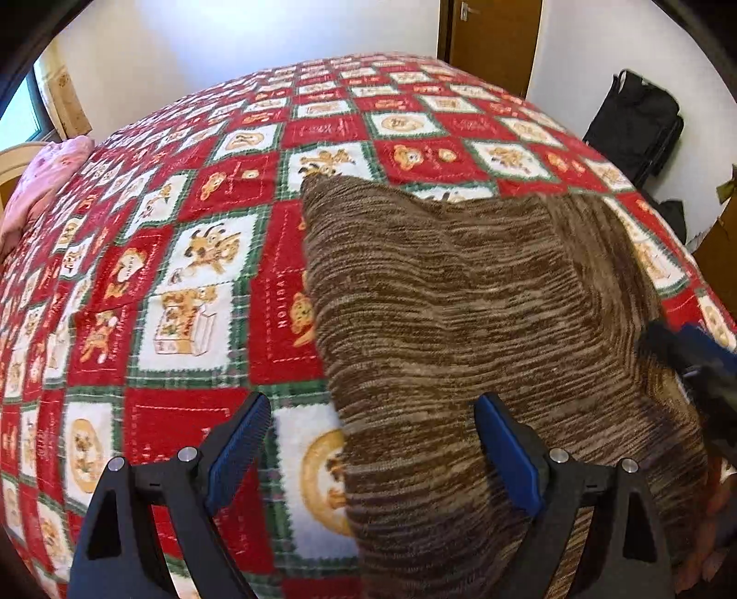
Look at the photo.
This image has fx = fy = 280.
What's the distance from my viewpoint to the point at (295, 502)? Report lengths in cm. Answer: approximately 10.3cm
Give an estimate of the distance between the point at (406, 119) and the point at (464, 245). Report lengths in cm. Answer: approximately 26.7cm
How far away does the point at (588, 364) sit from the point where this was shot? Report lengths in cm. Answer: approximately 10.3cm
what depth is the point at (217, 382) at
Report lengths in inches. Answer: approximately 5.2in
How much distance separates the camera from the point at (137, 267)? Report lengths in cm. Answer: approximately 17.7cm
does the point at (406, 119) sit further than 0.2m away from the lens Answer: yes
